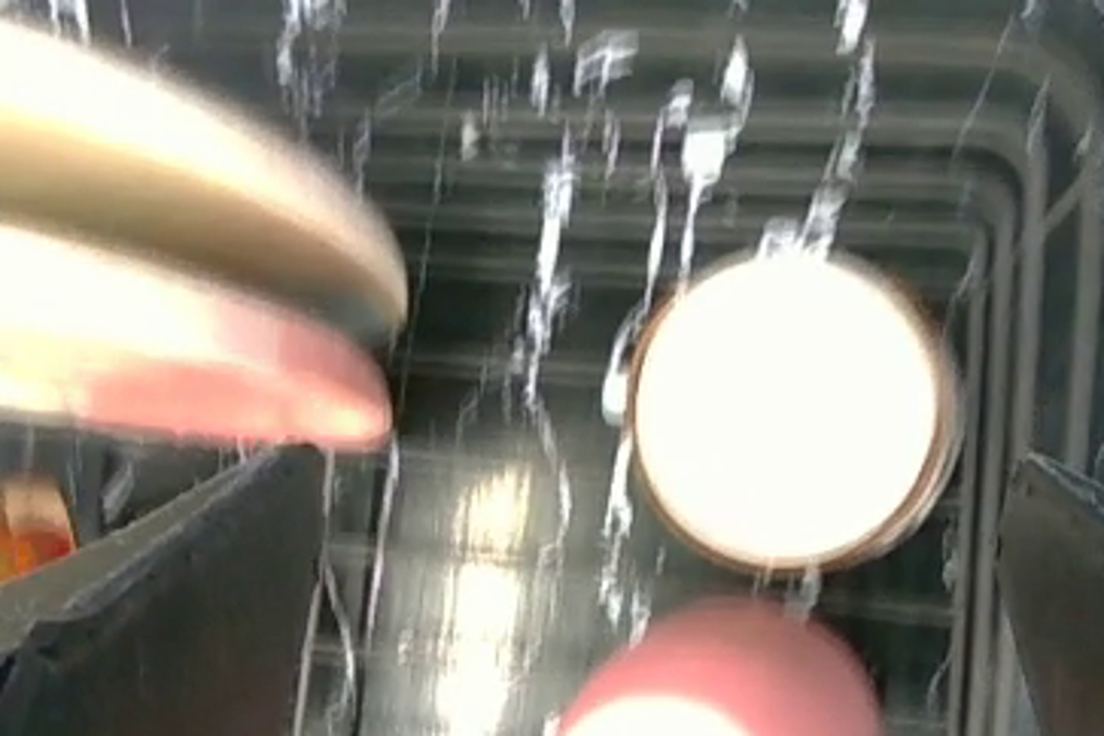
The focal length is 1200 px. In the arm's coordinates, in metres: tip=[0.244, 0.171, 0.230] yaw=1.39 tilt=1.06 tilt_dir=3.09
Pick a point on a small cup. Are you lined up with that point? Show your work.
Small cup: pixel (795, 387)
Spot straight below the gripper: (774, 504)
Gap right in the image ≈ 0.005 m
Gap up in the image ≈ 0.024 m
Image right, in the arm's axes = (cos(yaw), sin(yaw)) = (cos(1.39), sin(1.39)) = (0.180, 0.984)
Image up, in the arm's axes = (-sin(yaw), cos(yaw)) = (-0.984, 0.180)
Move = gap right × image right + gap up × image up = 0.005 × (0.180, 0.984) + 0.024 × (-0.984, 0.180) = (-0.023, 0.009) m
New position = tip + move = (0.244, 0.171) + (-0.023, 0.009) = (0.221, 0.180) m
Distance to move = √((-0.023)² + 0.009²) = 0.025 m
Lined up (within 0.02 m)? 0.025 ≥ 0.02, so no
